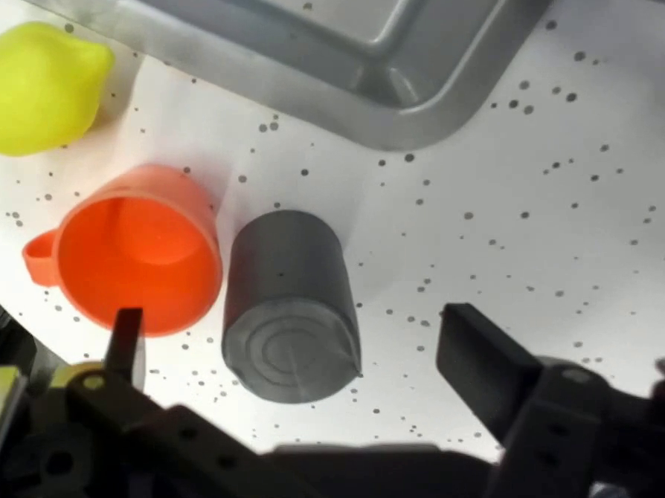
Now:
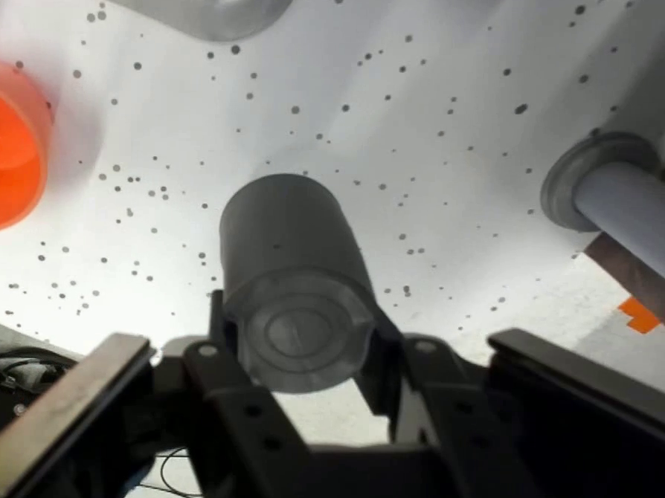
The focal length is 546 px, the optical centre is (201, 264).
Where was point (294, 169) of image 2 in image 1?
[460, 273]
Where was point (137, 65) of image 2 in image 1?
[304, 172]
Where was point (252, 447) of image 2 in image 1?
on the gripper
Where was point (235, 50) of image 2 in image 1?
[409, 159]
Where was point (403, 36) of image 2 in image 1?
[599, 146]
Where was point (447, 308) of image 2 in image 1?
hidden
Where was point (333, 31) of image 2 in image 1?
[519, 140]
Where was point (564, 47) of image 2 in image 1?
out of view
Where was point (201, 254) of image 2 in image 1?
hidden
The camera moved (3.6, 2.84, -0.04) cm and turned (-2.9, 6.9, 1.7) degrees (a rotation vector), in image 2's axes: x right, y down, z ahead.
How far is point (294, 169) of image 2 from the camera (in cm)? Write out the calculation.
In image 1: (460, 273)
Lens distortion: small
With the camera's turn undone = (460, 273) rotated by (2.9, -6.9, -1.7) degrees = (383, 239)
Parallax in x = 383 − 294 = 89 px
Pixels from centre = 383 − 201 = 182 px
Depth = (focal length × move right − pixels from centre × move ahead) ÷ parallax = (546 × 3.6 − 182 × (-0.04)) ÷ 89 = (1965.6 − (-7.28)) ÷ 89 = 1972.88 ÷ 89 = 22.2 cm
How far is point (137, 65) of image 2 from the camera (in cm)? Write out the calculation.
In image 1: (304, 172)
Lens distortion: small
With the camera's turn undone = (304, 172) rotated by (2.9, -6.9, -1.7) degrees = (235, 143)
Parallax in x = 235 − 137 = 98 px
Pixels from centre = 235 − 201 = 34 px
Depth = (focal length × move right − pixels from centre × move ahead) ÷ parallax = (546 × 3.6 − 34 × (-0.04)) ÷ 98 = (1965.6 − (-1.36)) ÷ 98 = 1966.96 ÷ 98 = 20.1 cm
